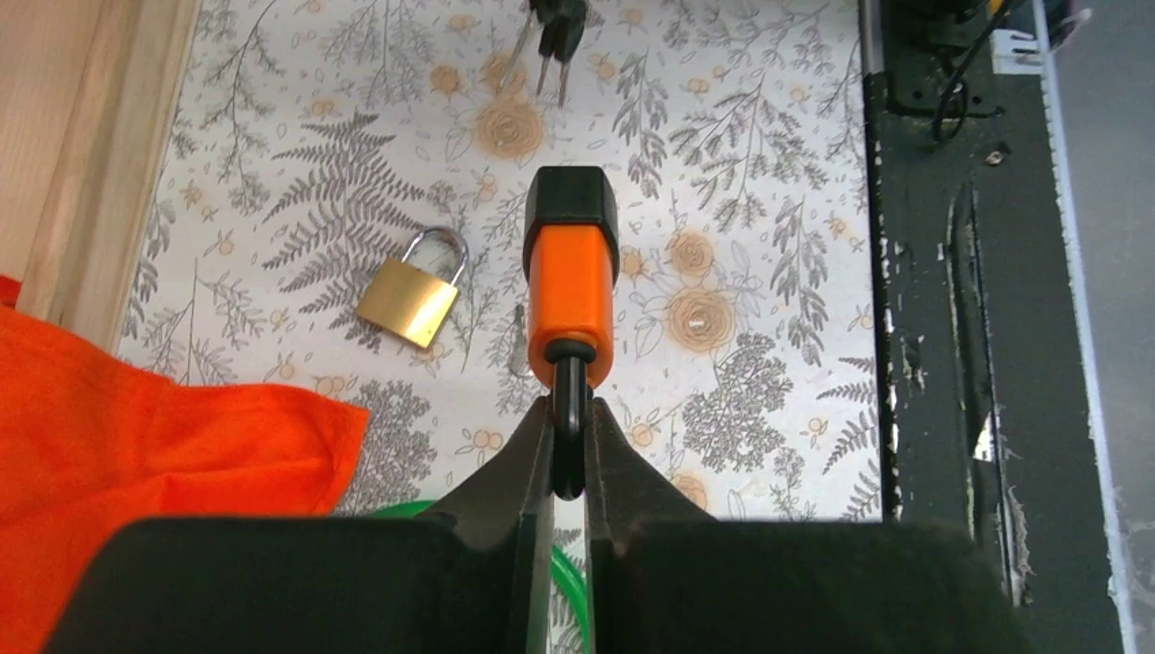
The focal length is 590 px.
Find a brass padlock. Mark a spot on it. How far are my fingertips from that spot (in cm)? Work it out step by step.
Where the fingertips would meet: pixel (571, 407), depth ≈ 14.9 cm
Brass padlock: pixel (406, 300), depth ≈ 33.0 cm
Forward = object depth − fingertip depth = 33.0 − 14.9 = 18.1 cm
Right of the fingertips ≈ -9.6 cm
Down from the fingertips ≈ -3.7 cm
Straight-line distance = √(forward² + right² + down²) = √(18.1² + (-9.6)² + (-3.7)²) = 20.8 cm
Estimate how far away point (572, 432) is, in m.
0.117
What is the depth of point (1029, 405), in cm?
34.4
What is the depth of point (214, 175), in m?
0.362
